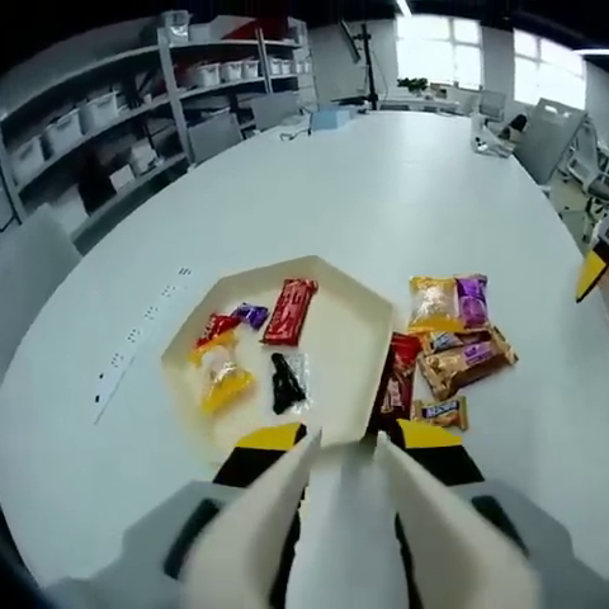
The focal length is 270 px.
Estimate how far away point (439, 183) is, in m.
0.46
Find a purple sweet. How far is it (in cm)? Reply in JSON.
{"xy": [254, 316], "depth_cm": 25.3}
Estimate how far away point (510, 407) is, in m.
0.18
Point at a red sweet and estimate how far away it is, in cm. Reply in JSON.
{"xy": [284, 326], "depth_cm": 23.3}
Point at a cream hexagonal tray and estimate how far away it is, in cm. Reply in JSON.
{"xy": [344, 343], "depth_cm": 23.1}
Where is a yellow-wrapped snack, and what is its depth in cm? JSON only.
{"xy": [434, 297], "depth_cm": 24.1}
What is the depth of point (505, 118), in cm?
320.9
